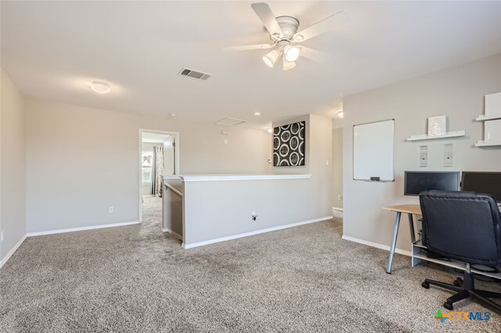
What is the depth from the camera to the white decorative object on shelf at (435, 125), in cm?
285.9
